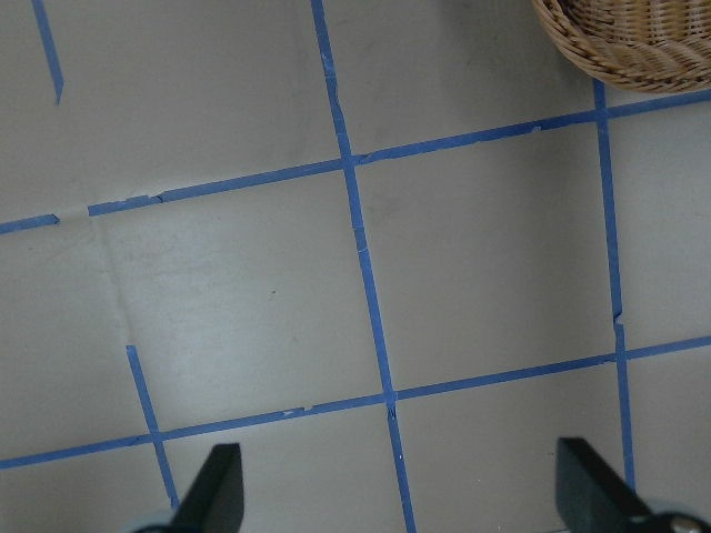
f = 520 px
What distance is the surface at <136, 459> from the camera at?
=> Approx. 21.2 inches.
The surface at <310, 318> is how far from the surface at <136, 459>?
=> Approx. 9.5 inches.
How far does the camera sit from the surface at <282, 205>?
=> Approx. 19.1 inches.
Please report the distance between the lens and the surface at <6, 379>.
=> Approx. 20.5 inches.
